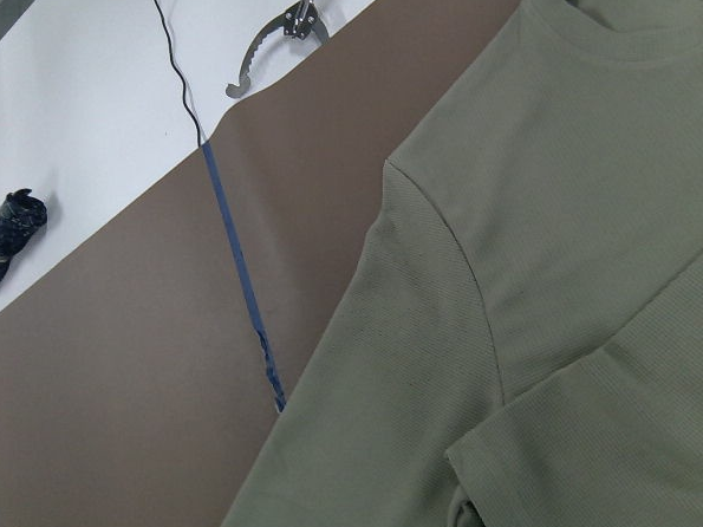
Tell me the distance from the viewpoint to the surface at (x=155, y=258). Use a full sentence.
From where the picture was taken, the surface at (x=155, y=258) is about 52.3cm away.
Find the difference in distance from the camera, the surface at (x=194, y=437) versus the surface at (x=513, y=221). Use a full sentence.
From the viewpoint, the surface at (x=194, y=437) is farther than the surface at (x=513, y=221) by approximately 10.4cm.
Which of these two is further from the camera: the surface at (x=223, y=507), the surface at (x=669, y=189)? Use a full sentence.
Between the surface at (x=223, y=507) and the surface at (x=669, y=189), the one lying at greater depth is the surface at (x=223, y=507).
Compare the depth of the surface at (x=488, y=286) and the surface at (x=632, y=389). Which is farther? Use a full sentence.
When the surface at (x=488, y=286) and the surface at (x=632, y=389) are compared by camera distance, the farther is the surface at (x=488, y=286).
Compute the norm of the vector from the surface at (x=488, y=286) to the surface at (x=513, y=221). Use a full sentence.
The 3D distance between the surface at (x=488, y=286) and the surface at (x=513, y=221) comes to 4.4cm.
